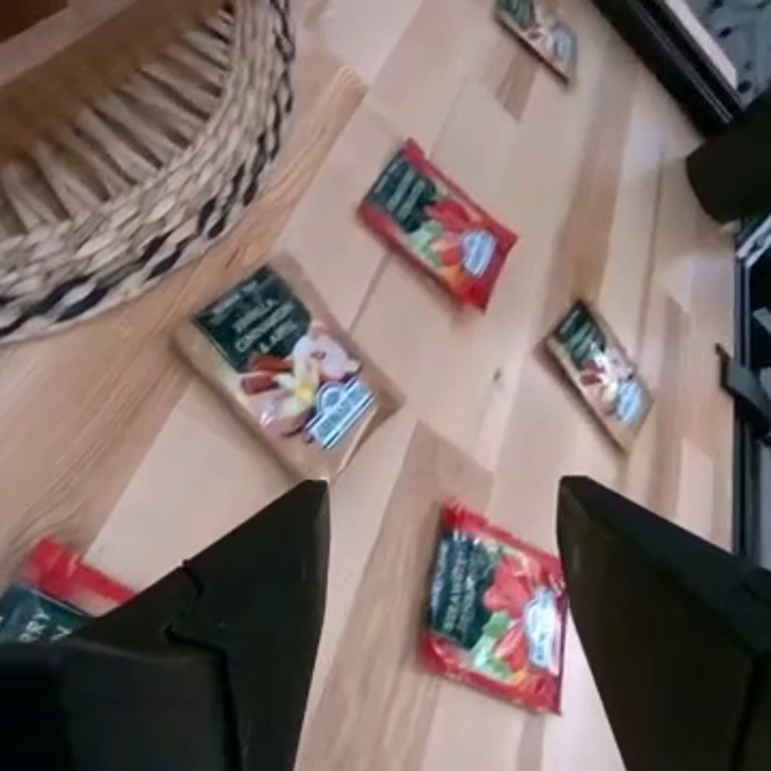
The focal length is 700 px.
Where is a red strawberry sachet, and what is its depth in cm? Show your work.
Pixel: (497, 590)
Opposite edges: (488, 690), (511, 535)
Size in pixels = √((511 − 488)² + (690 − 535)²) = 157 px
Actual size ≈ 6.3 cm
Depth = focal length × actual size ÷ size in pixels = 700 × 6.3 ÷ 157 = 28.1 cm
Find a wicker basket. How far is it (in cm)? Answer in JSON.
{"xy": [127, 193], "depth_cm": 23.5}
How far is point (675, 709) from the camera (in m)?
0.072
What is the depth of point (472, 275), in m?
0.331
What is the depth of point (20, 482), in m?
0.190
